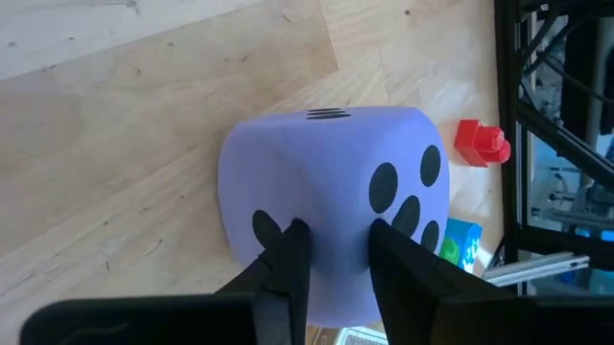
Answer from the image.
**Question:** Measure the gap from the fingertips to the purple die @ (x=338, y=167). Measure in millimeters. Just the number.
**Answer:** 27

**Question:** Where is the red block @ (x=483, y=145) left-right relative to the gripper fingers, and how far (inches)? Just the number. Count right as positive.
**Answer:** 6.2

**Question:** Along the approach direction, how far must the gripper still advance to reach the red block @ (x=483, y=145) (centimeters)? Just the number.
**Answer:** 19.6

